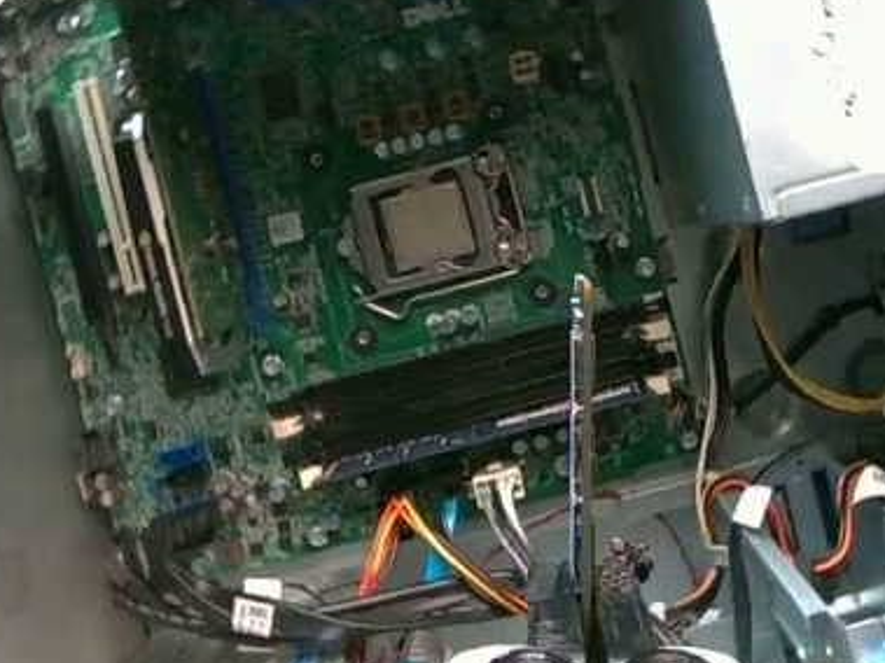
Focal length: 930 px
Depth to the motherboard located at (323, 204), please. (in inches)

14.8 inches

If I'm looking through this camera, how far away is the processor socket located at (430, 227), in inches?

14.6 inches

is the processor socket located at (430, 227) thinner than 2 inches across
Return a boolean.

false

